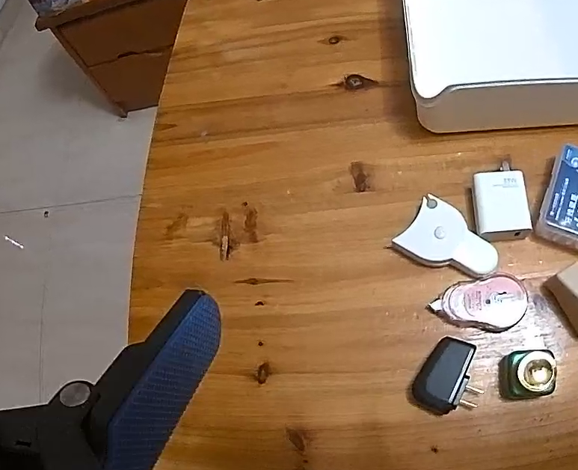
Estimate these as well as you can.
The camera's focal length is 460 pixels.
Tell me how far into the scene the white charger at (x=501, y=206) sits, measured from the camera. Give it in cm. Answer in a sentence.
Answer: In this image, the depth of the white charger at (x=501, y=206) is roughly 34.5cm.
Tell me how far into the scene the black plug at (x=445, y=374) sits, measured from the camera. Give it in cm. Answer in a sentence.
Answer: In this image, the depth of the black plug at (x=445, y=374) is roughly 31.6cm.
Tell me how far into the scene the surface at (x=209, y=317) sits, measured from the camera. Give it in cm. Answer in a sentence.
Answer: In this image, the depth of the surface at (x=209, y=317) is roughly 11.4cm.
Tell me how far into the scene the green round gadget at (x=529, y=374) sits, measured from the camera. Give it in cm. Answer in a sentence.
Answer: In this image, the depth of the green round gadget at (x=529, y=374) is roughly 28.7cm.
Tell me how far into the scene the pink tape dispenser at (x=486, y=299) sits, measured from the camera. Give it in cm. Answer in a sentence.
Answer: In this image, the depth of the pink tape dispenser at (x=486, y=299) is roughly 33.3cm.
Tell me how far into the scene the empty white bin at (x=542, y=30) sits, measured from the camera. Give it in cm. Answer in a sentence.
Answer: In this image, the depth of the empty white bin at (x=542, y=30) is roughly 41.9cm.
